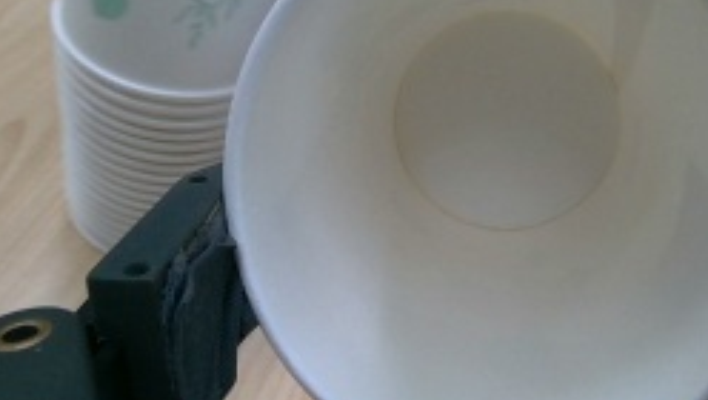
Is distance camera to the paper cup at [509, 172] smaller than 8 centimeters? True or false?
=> False.
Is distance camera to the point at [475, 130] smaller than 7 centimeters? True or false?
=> False.
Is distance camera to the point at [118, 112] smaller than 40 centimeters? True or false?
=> True.
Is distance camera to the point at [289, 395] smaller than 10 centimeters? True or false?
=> False.
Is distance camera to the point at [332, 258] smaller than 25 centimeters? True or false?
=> True.
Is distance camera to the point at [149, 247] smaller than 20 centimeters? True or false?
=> True.
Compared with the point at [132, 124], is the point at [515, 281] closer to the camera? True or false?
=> True.
